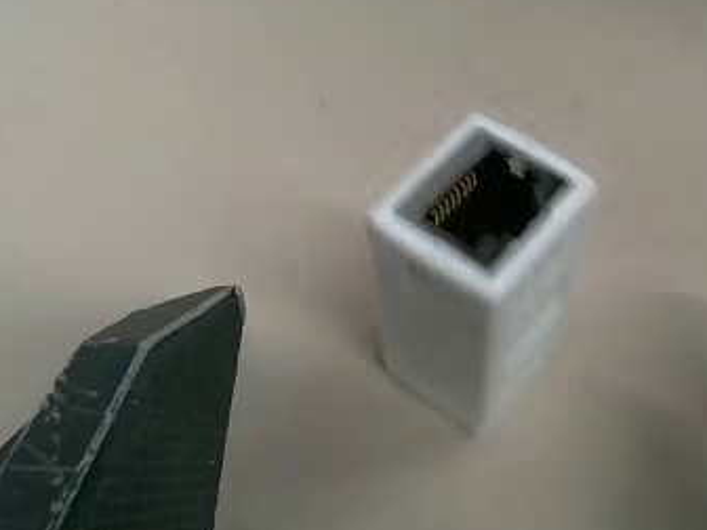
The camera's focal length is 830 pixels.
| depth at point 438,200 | 0.092 m |
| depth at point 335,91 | 0.140 m |
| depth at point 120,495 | 0.068 m |
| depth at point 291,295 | 0.118 m |
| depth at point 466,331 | 0.092 m |
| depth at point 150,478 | 0.073 m |
